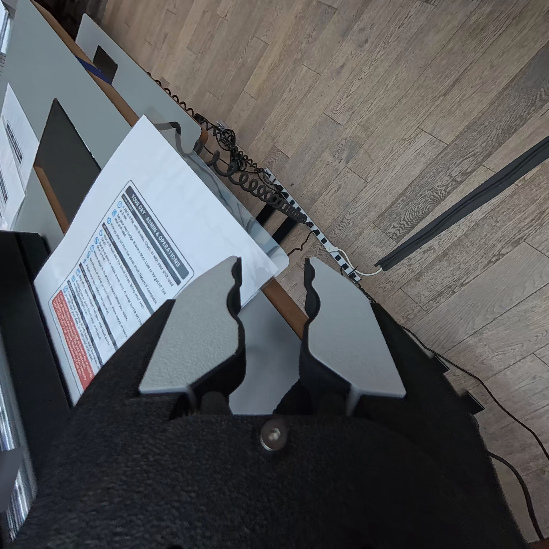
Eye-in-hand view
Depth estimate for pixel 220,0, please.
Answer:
About 1.7 m.
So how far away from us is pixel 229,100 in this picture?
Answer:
About 1.7 m.
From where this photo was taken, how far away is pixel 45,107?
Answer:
About 0.3 m.
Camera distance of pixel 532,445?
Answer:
About 0.9 m.
